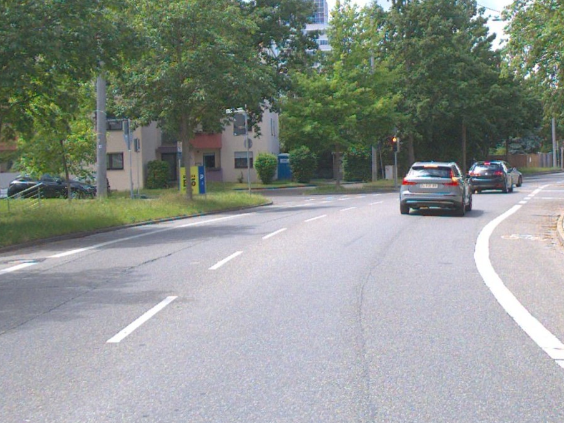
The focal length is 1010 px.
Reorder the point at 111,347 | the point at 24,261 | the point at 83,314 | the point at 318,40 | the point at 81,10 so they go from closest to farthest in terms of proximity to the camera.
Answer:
the point at 111,347, the point at 83,314, the point at 24,261, the point at 81,10, the point at 318,40

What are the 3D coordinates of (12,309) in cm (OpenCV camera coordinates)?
(-296, 102, 1141)

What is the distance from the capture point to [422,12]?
69.6 metres

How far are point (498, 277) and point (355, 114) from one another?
1903 inches

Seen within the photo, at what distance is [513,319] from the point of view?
10.2m

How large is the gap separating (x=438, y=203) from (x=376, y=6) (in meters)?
49.4

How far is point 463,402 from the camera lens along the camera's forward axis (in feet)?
21.7

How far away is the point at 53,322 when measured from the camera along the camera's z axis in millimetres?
10301

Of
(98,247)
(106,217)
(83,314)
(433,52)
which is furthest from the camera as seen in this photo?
(433,52)

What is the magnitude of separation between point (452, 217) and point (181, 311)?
1805cm

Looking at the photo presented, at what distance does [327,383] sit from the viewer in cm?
715

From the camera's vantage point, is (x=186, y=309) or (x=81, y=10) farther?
(x=81, y=10)

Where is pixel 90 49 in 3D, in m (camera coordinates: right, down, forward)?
(-4.32, -3.49, 22.95)

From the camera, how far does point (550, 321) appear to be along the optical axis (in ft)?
33.4

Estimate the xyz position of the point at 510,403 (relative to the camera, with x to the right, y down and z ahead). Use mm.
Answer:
(1500, 1204, 6582)

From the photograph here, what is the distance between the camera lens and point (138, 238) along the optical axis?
23279 mm

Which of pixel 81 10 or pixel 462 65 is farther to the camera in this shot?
pixel 462 65

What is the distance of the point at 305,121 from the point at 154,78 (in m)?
24.9

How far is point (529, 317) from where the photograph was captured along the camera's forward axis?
1039cm

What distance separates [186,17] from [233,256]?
2116cm

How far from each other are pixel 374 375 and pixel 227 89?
93.9ft

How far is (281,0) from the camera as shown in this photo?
65.3 meters

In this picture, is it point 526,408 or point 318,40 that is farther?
point 318,40
